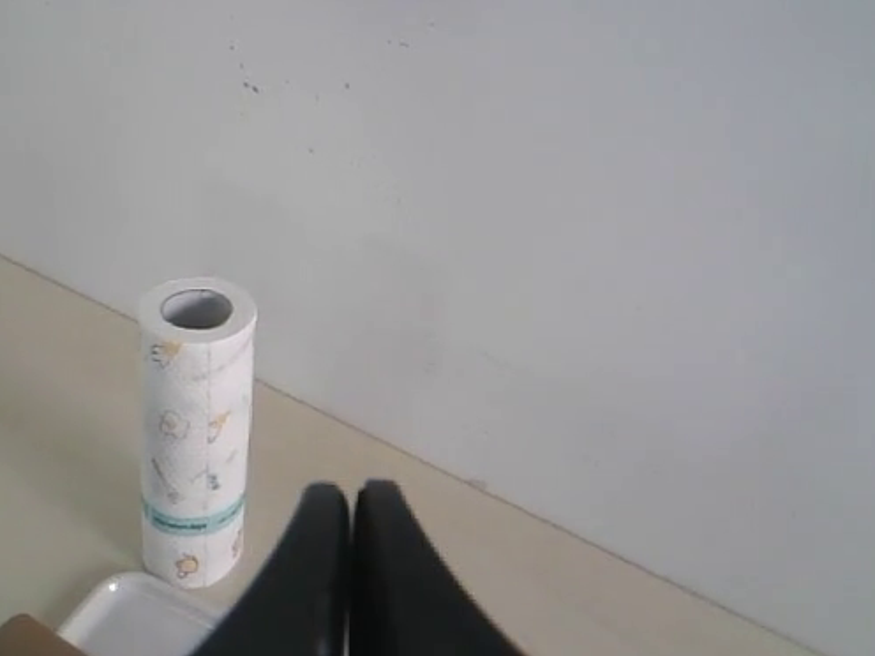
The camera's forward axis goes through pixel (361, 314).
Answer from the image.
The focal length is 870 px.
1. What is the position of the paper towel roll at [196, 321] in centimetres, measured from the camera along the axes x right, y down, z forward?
(-11.9, 0.6, 63.3)
